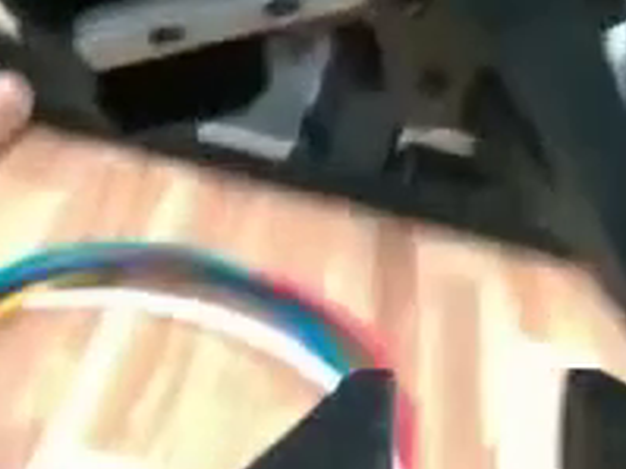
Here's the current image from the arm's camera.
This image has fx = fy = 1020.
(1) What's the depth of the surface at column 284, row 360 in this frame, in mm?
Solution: Maybe 418 mm.
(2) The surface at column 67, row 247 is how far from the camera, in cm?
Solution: Maybe 43.7 cm.
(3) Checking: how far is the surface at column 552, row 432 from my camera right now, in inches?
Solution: The surface at column 552, row 432 sits about 16.5 in away.
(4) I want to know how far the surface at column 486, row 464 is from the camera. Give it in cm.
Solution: I'd say 39.0 cm.
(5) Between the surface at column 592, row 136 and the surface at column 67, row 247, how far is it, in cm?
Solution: About 33.3 cm.
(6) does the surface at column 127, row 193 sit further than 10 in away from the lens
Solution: yep
